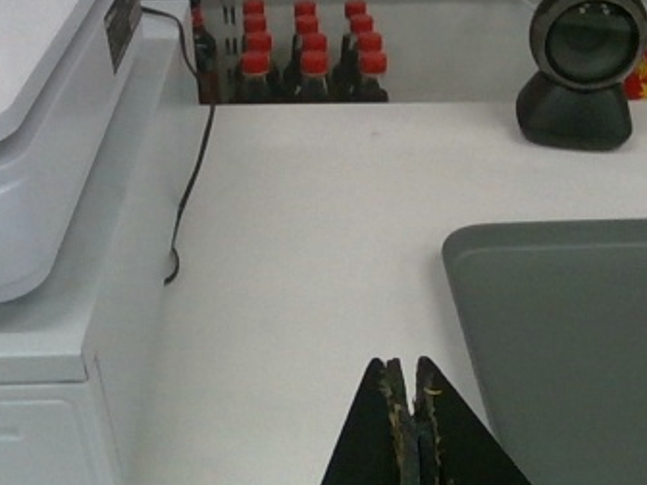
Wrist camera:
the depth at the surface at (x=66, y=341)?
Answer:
Close to 0.290 metres.
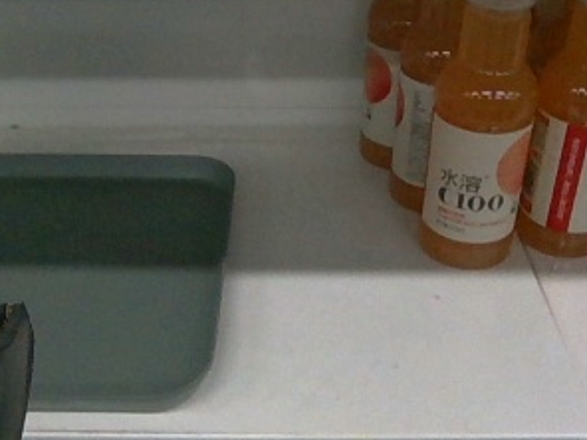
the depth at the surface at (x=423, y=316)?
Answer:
Close to 0.497 metres.
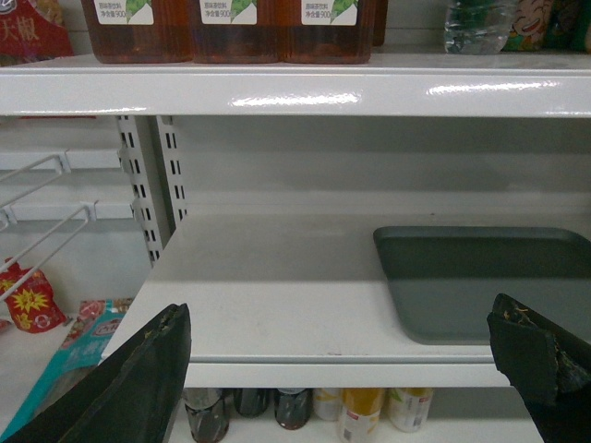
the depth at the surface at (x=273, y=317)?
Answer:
Close to 0.457 metres.
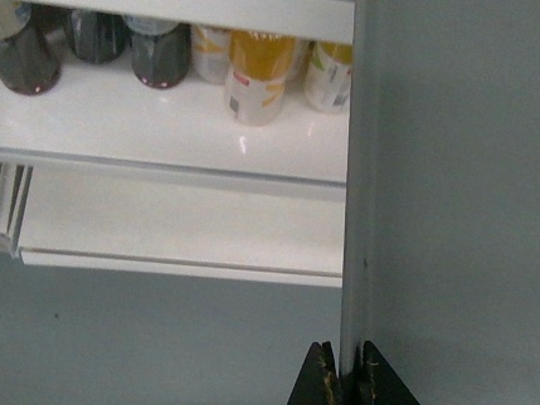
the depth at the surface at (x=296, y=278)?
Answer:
Close to 0.807 metres.
